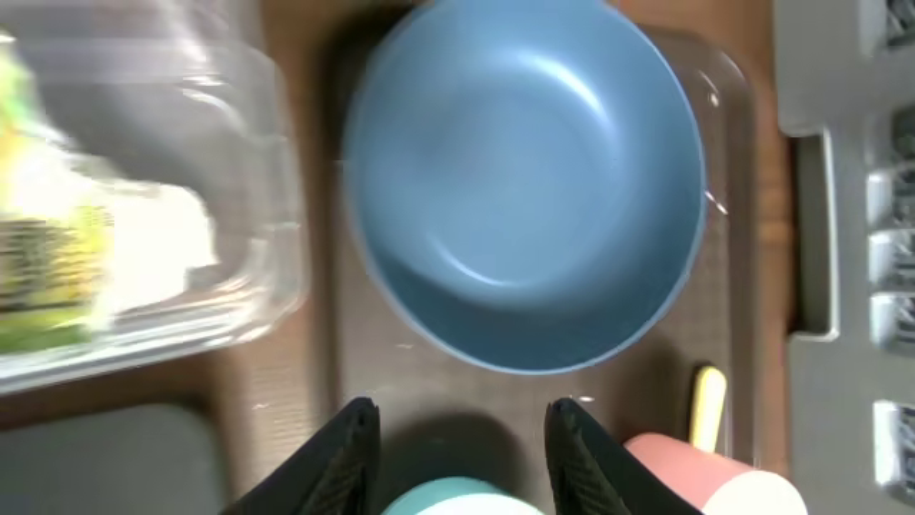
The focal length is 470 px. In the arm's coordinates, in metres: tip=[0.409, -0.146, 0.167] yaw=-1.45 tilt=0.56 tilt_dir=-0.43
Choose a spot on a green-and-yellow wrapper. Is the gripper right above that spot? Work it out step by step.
Green-and-yellow wrapper: at (42, 251)
Where the gripper would land: (361, 323)
Error right in the image ≈ -0.120 m
Error up in the image ≈ 0.037 m
Image right, in the arm's axes = (cos(yaw), sin(yaw)) = (cos(-1.45), sin(-1.45)) = (0.121, -0.993)
Image up, in the arm's axes = (-sin(yaw), cos(yaw)) = (0.993, 0.121)
Move = error right × image right + error up × image up = -0.120 × (0.121, -0.993) + 0.037 × (0.993, 0.121) = (0.022, 0.124) m
New position = tip + move = (0.409, -0.146) + (0.022, 0.124) = (0.431, -0.022) m
Length of the move = √(0.022² + 0.124²) = 0.126 m
Lined up (within 0.02 m)? 0.126 ≥ 0.02, so no
